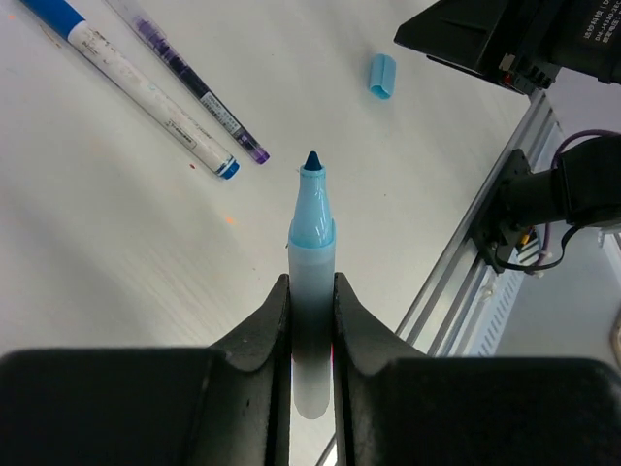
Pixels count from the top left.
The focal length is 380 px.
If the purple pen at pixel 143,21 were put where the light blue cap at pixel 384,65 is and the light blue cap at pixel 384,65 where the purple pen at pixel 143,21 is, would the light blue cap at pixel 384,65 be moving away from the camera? No
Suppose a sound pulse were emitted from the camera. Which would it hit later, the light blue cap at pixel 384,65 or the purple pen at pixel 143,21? The light blue cap
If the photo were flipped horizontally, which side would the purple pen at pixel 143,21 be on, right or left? Right
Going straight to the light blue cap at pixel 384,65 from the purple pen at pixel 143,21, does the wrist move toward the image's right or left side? Right
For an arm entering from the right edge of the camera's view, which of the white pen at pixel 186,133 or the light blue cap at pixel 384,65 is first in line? The light blue cap
